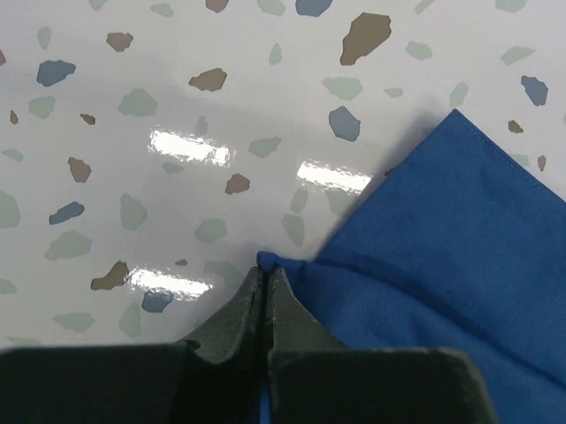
Q1. For this image, determine the depth of the point at (315, 160). [cm]
A1. 15.0 centimetres.

Q2. Given the point at (131, 19) and the point at (57, 404), return the one farther from the camera.
A2. The point at (131, 19).

Q3. Along the viewing direction, how far away is the point at (111, 271), in cm?
A3. 15.3 centimetres.

Q4. distance camera the point at (333, 169)
[cm]
A4. 15.1 centimetres.

Q5. Quick one: depth of the point at (248, 103), in cm?
A5. 14.5 centimetres.

